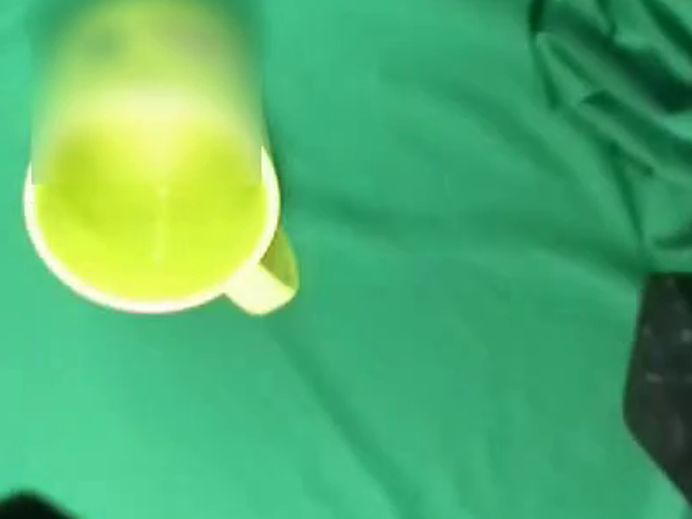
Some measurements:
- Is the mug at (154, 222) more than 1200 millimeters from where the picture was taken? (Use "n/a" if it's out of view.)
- No
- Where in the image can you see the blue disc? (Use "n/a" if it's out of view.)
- n/a
